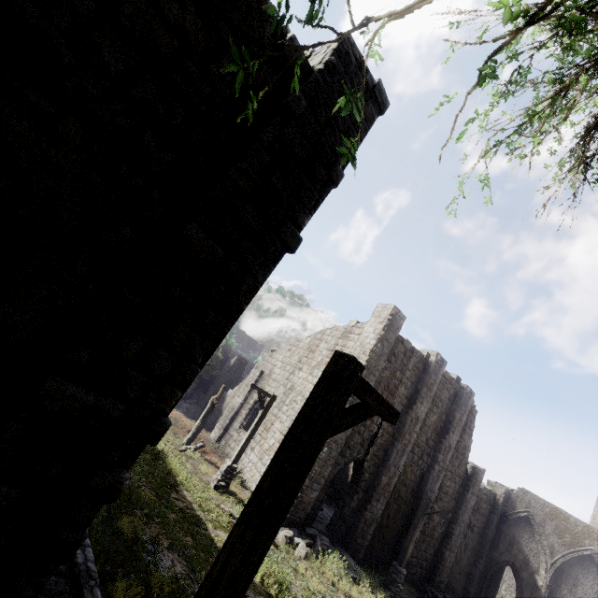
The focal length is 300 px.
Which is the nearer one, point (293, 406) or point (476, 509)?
point (293, 406)

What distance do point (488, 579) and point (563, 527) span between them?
691cm

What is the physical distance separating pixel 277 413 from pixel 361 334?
7.40 m

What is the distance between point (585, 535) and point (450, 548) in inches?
426

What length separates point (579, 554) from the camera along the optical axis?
851 inches

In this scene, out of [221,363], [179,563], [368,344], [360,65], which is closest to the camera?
[360,65]

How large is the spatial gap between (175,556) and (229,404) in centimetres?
1641

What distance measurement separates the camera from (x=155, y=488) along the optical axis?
1053 cm

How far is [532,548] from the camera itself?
22531 mm

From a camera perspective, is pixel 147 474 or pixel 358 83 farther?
pixel 147 474

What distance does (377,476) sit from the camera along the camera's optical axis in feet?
55.5

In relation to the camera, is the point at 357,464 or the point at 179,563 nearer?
the point at 179,563

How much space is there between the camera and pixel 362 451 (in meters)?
16.5

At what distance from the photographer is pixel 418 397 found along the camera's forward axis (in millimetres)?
18078

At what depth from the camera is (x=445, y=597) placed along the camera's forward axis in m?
19.2

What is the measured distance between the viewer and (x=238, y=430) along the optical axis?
2103 centimetres

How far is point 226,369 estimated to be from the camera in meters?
27.5

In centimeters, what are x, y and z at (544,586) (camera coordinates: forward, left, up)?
(2134, -1751, -2051)

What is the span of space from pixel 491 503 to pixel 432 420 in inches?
441

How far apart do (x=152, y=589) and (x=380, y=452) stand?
44.3 ft

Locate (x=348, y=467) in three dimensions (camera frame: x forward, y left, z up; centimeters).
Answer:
(2375, -397, -1340)

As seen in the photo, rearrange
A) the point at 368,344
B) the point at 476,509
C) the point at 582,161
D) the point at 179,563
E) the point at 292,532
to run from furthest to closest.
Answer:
the point at 476,509 → the point at 368,344 → the point at 292,532 → the point at 179,563 → the point at 582,161

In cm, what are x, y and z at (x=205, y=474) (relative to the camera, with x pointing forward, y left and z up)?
(1424, 447, -835)
